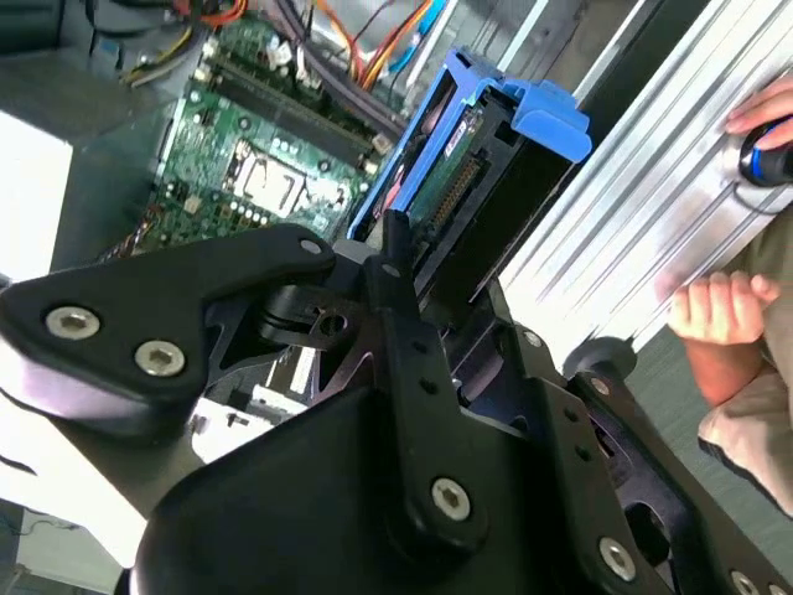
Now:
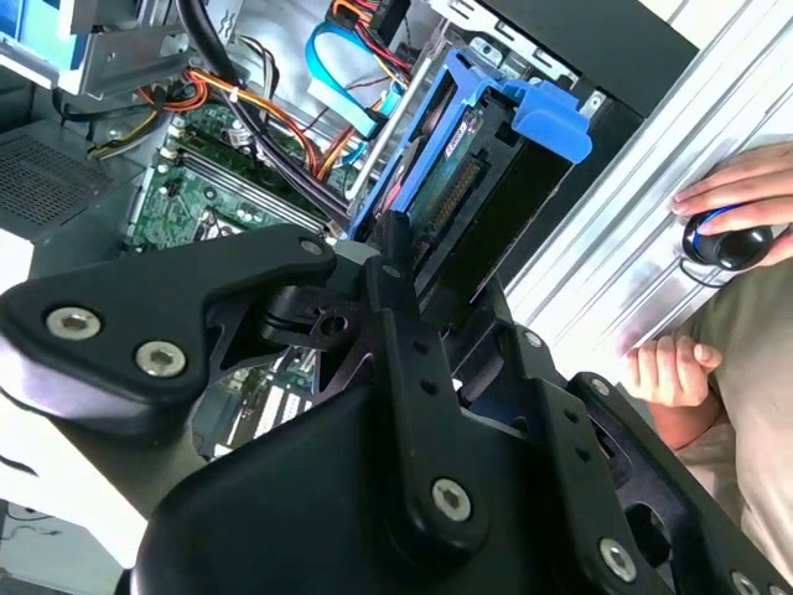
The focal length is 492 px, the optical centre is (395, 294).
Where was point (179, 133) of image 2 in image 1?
[214, 53]
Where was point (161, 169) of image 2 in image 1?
[194, 97]
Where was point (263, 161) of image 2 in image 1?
[302, 80]
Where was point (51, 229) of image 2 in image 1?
[88, 137]
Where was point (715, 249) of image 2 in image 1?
[779, 165]
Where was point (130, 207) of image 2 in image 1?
[161, 143]
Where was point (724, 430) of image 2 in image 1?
[771, 381]
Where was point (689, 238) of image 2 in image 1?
[745, 159]
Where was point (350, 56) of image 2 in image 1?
out of view
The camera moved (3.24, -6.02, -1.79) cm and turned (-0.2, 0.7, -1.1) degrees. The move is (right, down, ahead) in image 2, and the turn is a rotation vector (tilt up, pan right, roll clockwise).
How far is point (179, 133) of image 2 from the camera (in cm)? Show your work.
Match in image 1: (214, 53)
Lens distortion: small
Without the rotation = (214, 53) rotated by (0.2, -0.7, 1.1) degrees = (212, 46)
Parallax in y = 46 - 133 = -87 px
Pixels from centre = 46 - 294 = -248 px
Depth = (focal length × move down - pixels from centre × move ahead) / parallax = (492 × (-6.02) - (-248) × (-1.79)) / (-87) = (-2961.84 - 443.92) / (-87) = -3405.76 / (-87) = 39.1 cm
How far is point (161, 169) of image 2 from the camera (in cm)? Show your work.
Match in image 1: (194, 97)
Lens distortion: small
Without the rotation = (194, 97) rotated by (0.2, -0.7, 1.1) degrees = (191, 90)
Parallax in y = 90 - 169 = -79 px
Pixels from centre = 90 - 294 = -204 px
Depth = (focal length × move down - pixels from centre × move ahead) / parallax = (492 × (-6.02) - (-204) × (-1.79)) / (-79) = (-2961.84 - 365.16) / (-79) = -3327 / (-79) = 42.1 cm
